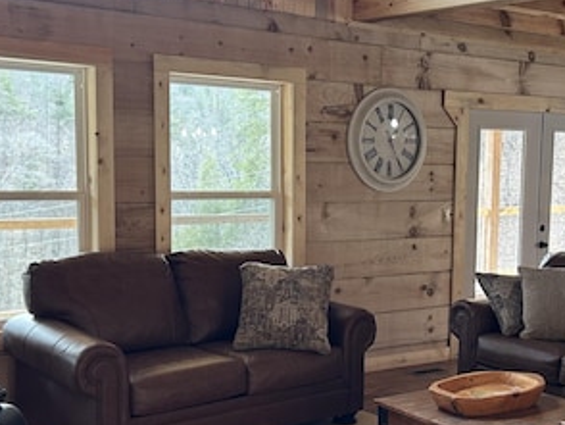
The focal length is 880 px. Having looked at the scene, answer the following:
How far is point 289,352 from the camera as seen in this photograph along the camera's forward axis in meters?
4.37

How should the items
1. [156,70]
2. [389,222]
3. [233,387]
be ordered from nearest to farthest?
[233,387] → [156,70] → [389,222]

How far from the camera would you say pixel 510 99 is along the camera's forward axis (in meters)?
6.30

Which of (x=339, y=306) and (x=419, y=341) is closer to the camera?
(x=339, y=306)

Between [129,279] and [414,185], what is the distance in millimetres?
2259

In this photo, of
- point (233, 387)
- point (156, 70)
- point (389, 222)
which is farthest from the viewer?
point (389, 222)

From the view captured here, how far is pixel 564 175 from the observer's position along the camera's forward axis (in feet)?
22.2

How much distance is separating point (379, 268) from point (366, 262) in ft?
0.41

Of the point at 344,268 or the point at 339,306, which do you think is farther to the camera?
the point at 344,268

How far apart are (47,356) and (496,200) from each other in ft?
11.9

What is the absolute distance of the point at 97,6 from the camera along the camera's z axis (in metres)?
4.71

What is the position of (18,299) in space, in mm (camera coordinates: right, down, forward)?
(-1350, 452, 4678)

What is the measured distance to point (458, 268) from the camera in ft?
20.4

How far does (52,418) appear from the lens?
4.12m

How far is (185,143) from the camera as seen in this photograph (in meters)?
5.12

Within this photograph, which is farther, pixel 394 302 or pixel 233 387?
pixel 394 302

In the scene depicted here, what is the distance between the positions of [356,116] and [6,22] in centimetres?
216

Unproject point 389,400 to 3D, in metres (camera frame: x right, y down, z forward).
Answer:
(0.46, 0.81, 3.73)

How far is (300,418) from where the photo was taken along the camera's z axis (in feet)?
14.4

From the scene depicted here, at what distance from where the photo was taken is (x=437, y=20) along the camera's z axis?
19.3 ft

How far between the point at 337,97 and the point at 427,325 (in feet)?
5.76

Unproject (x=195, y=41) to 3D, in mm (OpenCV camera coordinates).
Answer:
(-473, -941, 5003)

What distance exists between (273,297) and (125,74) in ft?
4.68
